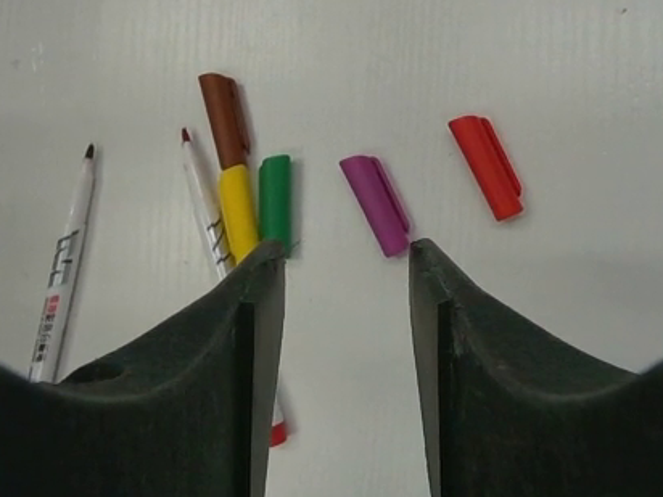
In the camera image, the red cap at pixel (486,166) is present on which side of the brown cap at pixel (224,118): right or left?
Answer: Right
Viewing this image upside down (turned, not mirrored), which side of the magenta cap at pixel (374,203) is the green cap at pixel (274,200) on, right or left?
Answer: Right
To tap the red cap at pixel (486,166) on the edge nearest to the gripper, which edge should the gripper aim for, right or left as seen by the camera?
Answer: Left
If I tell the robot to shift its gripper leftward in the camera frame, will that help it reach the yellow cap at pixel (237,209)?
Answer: Yes
